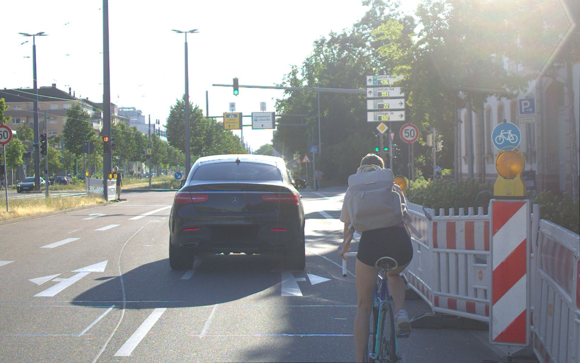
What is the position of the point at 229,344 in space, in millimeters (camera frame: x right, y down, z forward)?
(-518, 1455, 9116)

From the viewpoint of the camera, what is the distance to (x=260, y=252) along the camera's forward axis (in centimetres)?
1455

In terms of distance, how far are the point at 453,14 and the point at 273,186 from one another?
1643 cm

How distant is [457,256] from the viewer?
9501 millimetres

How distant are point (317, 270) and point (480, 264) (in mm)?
6794

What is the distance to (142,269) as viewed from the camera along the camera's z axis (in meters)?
15.7

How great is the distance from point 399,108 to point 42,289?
3702cm

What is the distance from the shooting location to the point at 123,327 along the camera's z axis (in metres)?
9.97

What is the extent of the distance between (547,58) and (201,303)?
10017 millimetres

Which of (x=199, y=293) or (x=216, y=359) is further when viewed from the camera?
(x=199, y=293)

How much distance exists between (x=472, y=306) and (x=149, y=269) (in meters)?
7.46

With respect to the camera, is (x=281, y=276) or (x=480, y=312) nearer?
(x=480, y=312)

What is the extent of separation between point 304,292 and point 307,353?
4.31m

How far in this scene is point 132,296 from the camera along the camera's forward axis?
12.3 meters

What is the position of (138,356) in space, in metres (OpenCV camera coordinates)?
(-1.21, 1.44, 8.40)

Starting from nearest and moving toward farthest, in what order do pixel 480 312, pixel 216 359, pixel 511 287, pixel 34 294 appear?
pixel 511 287 < pixel 216 359 < pixel 480 312 < pixel 34 294

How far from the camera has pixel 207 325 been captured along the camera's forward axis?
1018 centimetres

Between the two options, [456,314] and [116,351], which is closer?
[116,351]

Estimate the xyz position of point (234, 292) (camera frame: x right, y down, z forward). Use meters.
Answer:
(-0.66, 1.42, 12.88)

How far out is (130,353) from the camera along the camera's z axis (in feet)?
28.1

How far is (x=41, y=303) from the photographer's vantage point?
11662 millimetres

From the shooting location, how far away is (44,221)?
2984 cm

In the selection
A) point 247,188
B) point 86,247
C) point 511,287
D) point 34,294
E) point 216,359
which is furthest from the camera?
point 86,247
